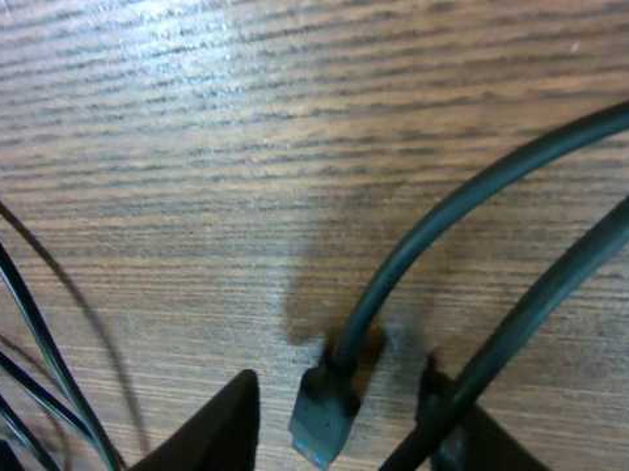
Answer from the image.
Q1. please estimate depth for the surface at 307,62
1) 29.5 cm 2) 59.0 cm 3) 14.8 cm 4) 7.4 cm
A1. 4

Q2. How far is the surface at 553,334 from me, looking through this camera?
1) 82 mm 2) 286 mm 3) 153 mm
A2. 1

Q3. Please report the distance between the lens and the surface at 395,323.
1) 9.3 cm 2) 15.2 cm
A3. 1

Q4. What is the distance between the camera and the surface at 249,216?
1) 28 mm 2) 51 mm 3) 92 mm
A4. 3

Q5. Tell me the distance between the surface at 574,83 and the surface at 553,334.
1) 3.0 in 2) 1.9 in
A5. 2

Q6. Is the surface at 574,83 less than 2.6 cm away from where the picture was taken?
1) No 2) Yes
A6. 1

